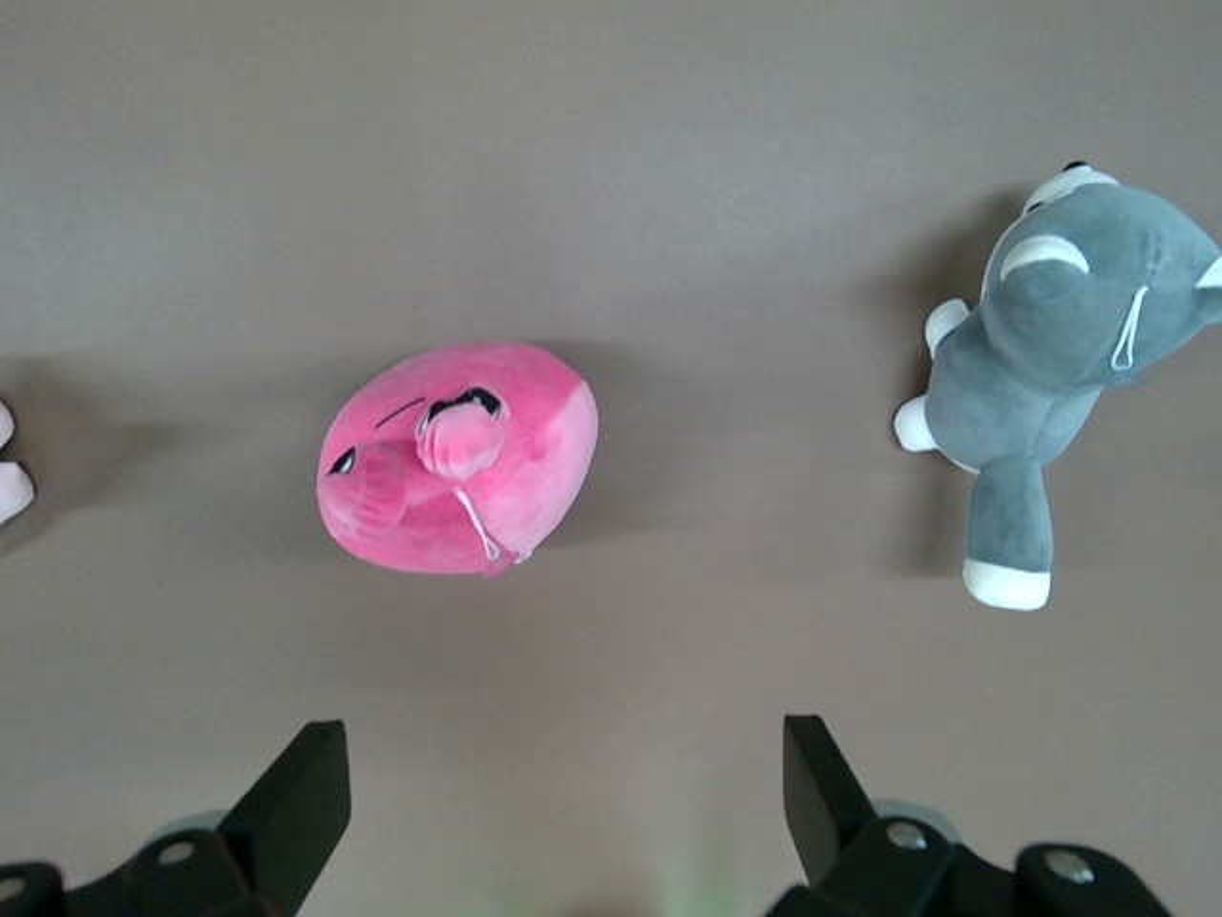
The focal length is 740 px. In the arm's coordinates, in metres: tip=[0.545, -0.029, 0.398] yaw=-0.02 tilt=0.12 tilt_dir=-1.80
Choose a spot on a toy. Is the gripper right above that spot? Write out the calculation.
Toy: at (455, 459)
Where the gripper would land: (609, 415)
Gap right in the image ≈ -0.073 m
Gap up in the image ≈ 0.012 m (as if seen from straight overhead; perspective puts the point's pixel below the landing spot)
Image right, in the arm's axes = (cos(yaw), sin(yaw)) = (cos(-0.02), sin(-0.02)) = (1.000, -0.020)
Image up, in the arm's axes = (-sin(yaw), cos(yaw)) = (0.020, 1.000)
Move = gap right * image right + gap up * image up = -0.073 * (1.000, -0.020) + 0.012 * (0.020, 1.000) = (-0.073, 0.013) m
New position = tip + move = (0.545, -0.029) + (-0.073, 0.013) = (0.472, -0.016) m
Distance to move = sqrt((-0.073)^2 + 0.013^2) = 0.074 m
Lined up (within 0.02 m)? 0.074 >= 0.02, so no
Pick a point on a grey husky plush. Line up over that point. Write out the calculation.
Grey husky plush: at (1104, 277)
Where the gripper would land: (609, 415)
Gap right in the image ≈ 0.263 m
Gap up in the image ≈ 0.098 m
Image right, in the arm's axes = (cos(yaw), sin(yaw)) = (cos(-0.02), sin(-0.02)) = (1.000, -0.020)
Image up, in the arm's axes = (-sin(yaw), cos(yaw)) = (0.020, 1.000)
Move = gap right * image right + gap up * image up = 0.263 * (1.000, -0.020) + 0.098 * (0.020, 1.000) = (0.265, 0.093) m
New position = tip + move = (0.545, -0.029) + (0.265, 0.093) = (0.810, 0.064) m
Distance to move = sqrt(0.265^2 + 0.093^2) = 0.281 m
Lined up to begin with (within 0.02 m)? 0.281 >= 0.02, so no
